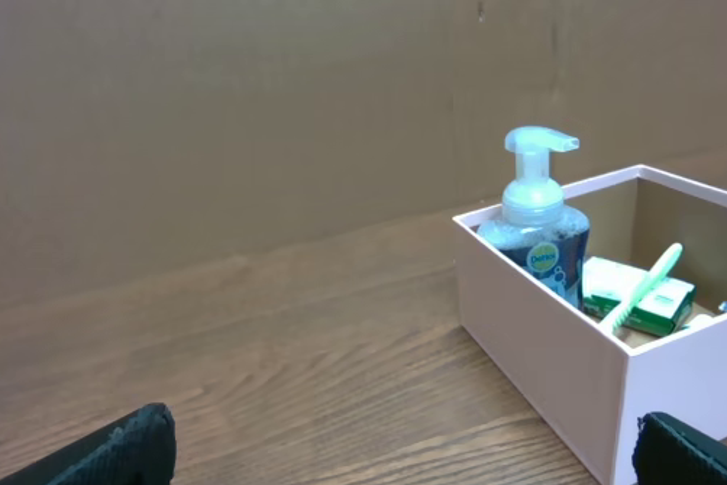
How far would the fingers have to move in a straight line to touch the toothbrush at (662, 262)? Looks like 0.353 metres.
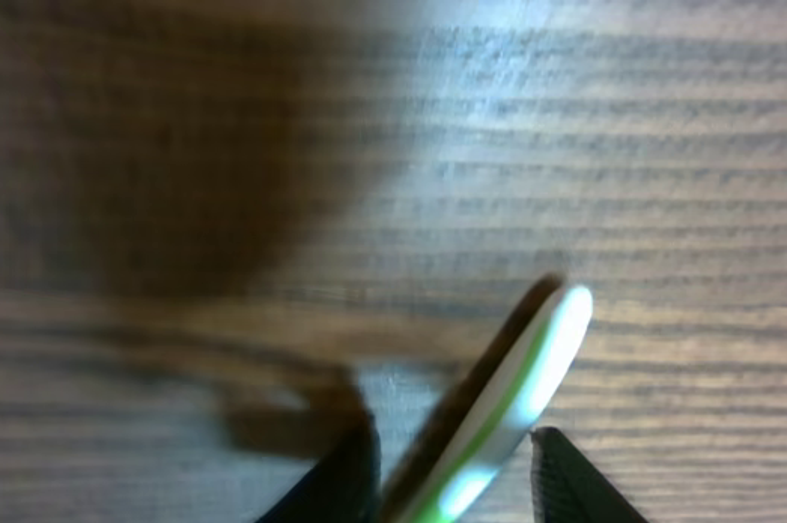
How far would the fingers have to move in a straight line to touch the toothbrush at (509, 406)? Looks like 0.014 metres.
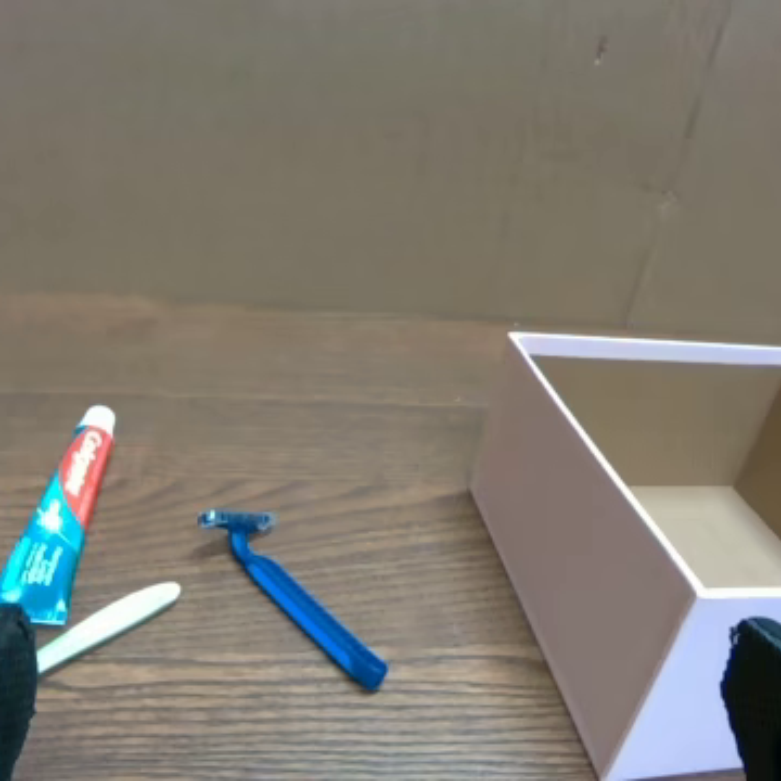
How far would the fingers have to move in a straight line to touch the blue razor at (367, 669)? Looks like 0.209 metres.
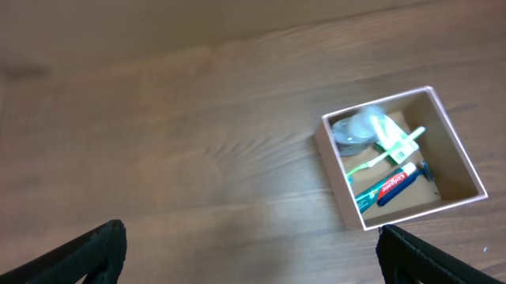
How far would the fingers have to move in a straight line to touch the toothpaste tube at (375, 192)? Looks like 0.430 metres.
